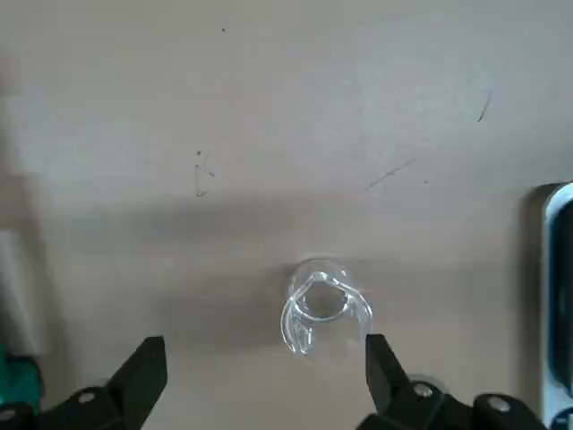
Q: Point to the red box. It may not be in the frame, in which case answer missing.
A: missing
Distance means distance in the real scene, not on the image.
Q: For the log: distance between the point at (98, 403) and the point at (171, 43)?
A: approx. 21.6 centimetres
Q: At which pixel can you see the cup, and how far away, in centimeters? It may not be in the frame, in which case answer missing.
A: (320, 304), 25.1 centimetres
